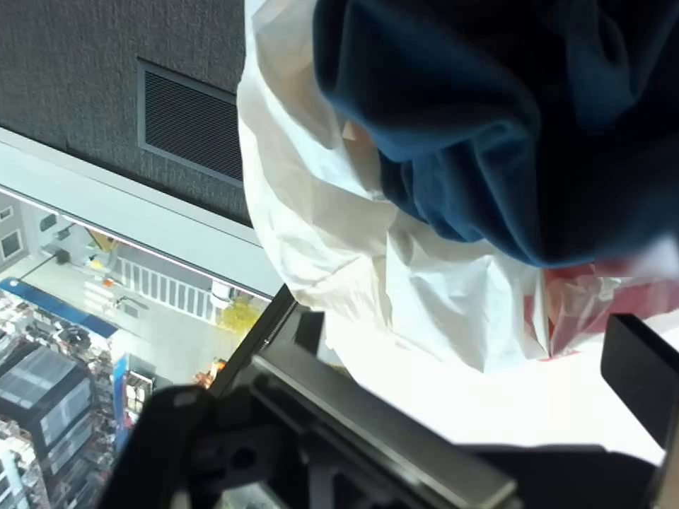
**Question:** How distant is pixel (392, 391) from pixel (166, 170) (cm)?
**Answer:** About 114.7 centimetres.

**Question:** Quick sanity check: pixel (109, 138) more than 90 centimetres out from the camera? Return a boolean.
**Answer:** true

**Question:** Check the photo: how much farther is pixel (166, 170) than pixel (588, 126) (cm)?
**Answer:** Pixel (166, 170) is farther by 125.6 centimetres.

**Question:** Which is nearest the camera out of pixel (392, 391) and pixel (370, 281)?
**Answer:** Going with pixel (370, 281).

